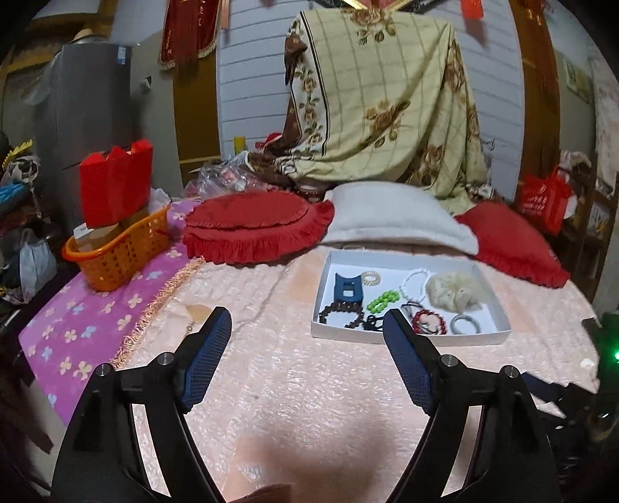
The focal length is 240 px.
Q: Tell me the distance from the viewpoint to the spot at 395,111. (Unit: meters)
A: 0.860 m.
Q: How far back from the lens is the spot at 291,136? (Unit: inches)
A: It's 40.1 in away.
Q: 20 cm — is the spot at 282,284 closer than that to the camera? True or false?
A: False.
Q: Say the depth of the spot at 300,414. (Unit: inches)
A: It's 9.2 in away.
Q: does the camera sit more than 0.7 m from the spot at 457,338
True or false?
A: False.
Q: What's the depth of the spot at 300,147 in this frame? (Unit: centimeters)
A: About 105.5 cm.
